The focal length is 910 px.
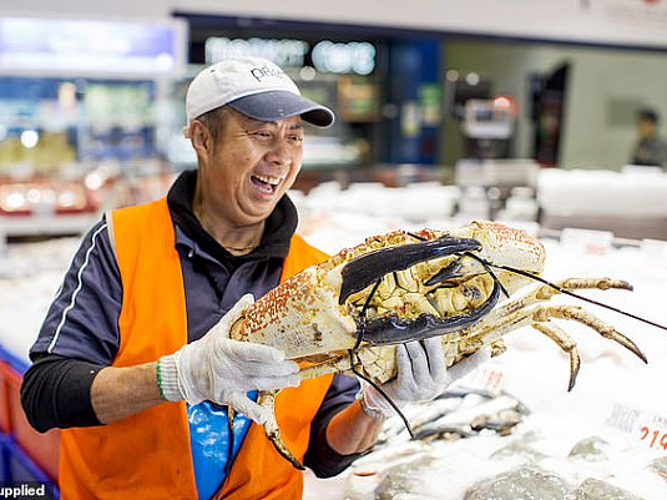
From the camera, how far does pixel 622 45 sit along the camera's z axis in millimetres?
9922

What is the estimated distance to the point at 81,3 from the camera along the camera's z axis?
7.03 metres

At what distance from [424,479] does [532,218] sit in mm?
2391

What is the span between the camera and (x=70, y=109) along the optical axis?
6.79 m

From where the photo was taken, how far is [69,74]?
620 centimetres

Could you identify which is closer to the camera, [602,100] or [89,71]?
[89,71]

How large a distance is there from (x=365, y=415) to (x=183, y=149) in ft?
22.0

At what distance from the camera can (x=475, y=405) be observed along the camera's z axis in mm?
2429

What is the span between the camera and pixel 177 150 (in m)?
8.32

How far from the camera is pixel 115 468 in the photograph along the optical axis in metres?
1.96

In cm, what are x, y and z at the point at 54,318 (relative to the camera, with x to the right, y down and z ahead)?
(-58, 14, 190)

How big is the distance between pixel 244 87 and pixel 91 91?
17.7 feet

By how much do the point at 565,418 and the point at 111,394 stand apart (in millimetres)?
1191

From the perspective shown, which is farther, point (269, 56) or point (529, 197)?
point (269, 56)

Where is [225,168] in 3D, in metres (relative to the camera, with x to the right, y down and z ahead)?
(-0.24, -0.18, 1.97)

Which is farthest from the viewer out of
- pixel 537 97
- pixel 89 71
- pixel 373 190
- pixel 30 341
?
pixel 537 97

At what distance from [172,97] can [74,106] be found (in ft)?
2.42

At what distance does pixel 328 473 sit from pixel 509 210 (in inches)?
97.2

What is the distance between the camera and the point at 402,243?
148 centimetres

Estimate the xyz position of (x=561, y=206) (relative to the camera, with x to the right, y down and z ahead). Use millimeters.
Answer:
(1037, -198, 4113)

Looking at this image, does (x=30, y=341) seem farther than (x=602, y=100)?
No

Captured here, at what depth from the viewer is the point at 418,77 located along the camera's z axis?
12.6 meters

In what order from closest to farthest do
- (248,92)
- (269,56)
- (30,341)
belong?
(248,92)
(30,341)
(269,56)
